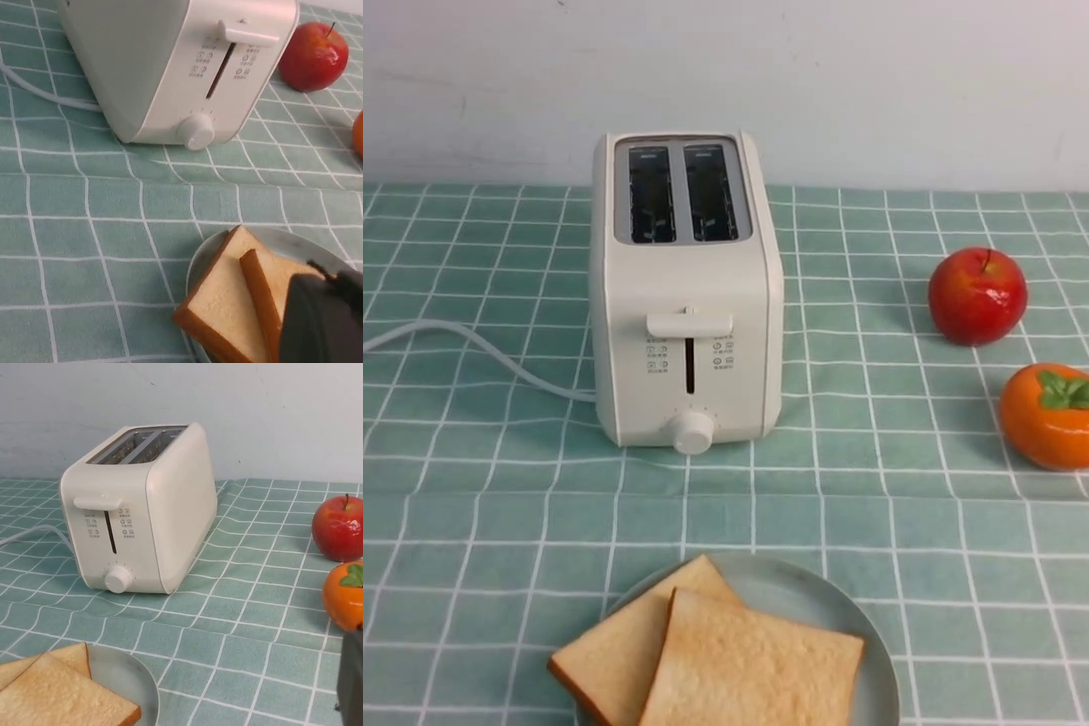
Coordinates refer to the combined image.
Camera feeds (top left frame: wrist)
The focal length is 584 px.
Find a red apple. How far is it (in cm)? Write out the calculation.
Location: (314, 57)
Opposite edges: (298, 91), (333, 23)
Size in the image = √((333 − 298)² + (91 − 23)²) = 76 px
Physical size ≈ 8.6 cm
Distance = focal length × physical size / size in the image = 584 × 8.6 / 76 = 66.1 cm
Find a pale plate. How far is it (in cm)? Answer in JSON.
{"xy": [282, 241], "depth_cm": 49.3}
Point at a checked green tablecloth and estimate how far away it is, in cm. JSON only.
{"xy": [4, 264], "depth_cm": 39.5}
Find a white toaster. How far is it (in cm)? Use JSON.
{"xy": [159, 36], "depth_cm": 44.1}
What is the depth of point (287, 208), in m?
0.54
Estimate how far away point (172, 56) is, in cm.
44.8
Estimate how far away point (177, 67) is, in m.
0.46
